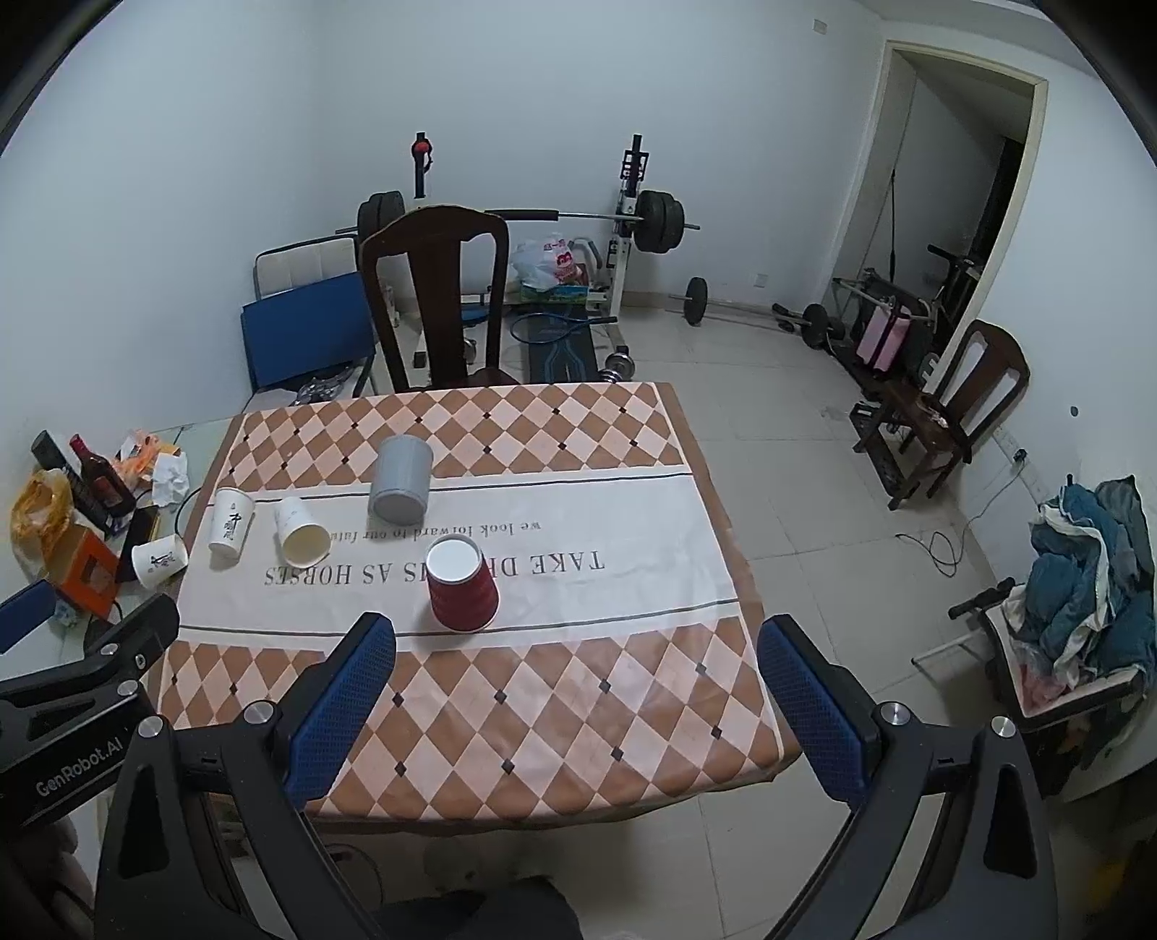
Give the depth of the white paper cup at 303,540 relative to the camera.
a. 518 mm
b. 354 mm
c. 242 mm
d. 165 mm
a.

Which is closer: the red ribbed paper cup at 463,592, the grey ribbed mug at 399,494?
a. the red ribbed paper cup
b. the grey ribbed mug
a.

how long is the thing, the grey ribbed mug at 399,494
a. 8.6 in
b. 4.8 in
b.

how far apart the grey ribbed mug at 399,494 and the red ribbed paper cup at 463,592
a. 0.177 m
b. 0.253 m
a.

